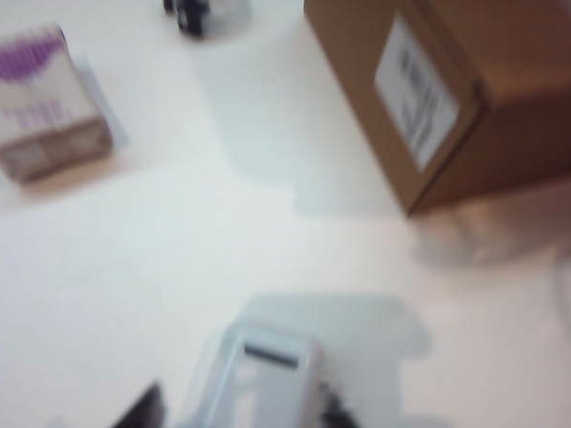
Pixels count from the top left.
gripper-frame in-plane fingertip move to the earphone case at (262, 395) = 0.1 cm right, 5.5 cm down
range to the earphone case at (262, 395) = 16.4 cm
